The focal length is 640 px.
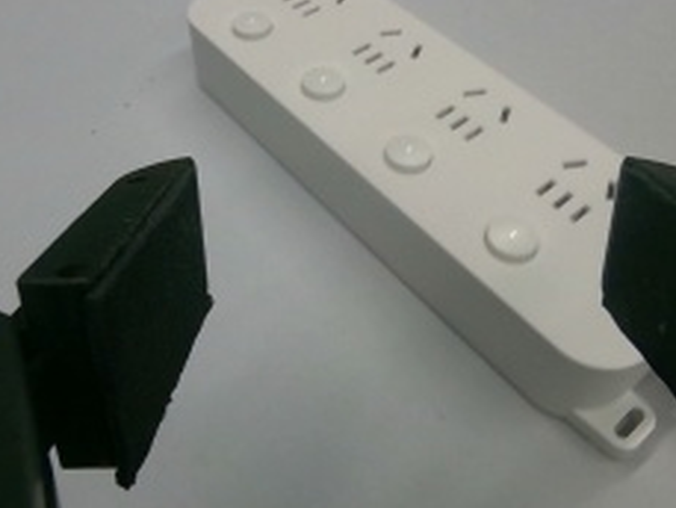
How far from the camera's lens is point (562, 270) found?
171 mm

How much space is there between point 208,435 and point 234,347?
2.7 cm

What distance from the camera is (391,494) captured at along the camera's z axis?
16.9 centimetres

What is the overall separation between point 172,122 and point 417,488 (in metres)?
0.164

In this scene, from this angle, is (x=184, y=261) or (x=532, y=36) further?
(x=532, y=36)

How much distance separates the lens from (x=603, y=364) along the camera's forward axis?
15.6 cm

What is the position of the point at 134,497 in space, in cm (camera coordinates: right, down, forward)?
(-5.3, 6.3, 17.1)

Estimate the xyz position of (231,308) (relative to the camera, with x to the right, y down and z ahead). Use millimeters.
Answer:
(-33, 17, 203)

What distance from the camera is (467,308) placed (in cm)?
18.2

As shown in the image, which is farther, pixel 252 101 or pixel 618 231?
pixel 252 101

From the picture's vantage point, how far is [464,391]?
185 millimetres

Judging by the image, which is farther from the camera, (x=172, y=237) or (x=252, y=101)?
(x=252, y=101)

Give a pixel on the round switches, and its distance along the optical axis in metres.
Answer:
(512, 237), 0.175 metres

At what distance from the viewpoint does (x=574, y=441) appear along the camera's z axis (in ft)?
0.575

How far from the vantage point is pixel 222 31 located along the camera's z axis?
0.235m

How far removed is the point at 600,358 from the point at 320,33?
5.87 inches

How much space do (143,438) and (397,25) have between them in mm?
192

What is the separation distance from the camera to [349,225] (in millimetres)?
217
